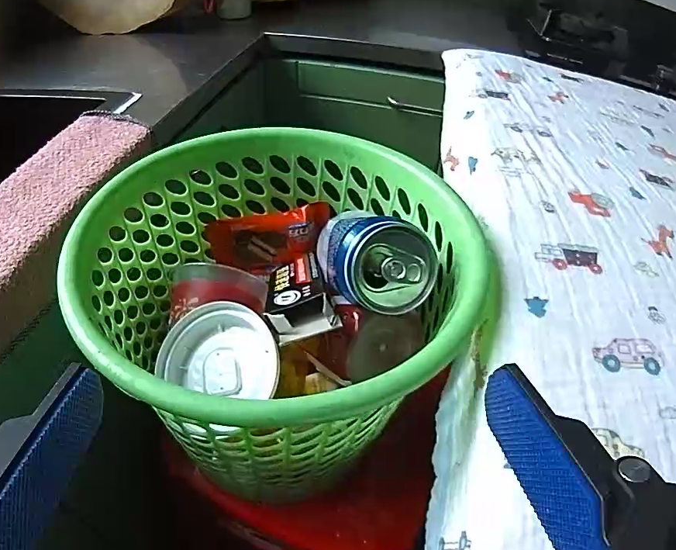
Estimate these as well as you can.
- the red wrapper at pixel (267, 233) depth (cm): 40.8
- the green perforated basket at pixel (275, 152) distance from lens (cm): 39.2
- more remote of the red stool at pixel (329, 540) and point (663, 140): point (663, 140)
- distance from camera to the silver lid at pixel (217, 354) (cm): 32.1
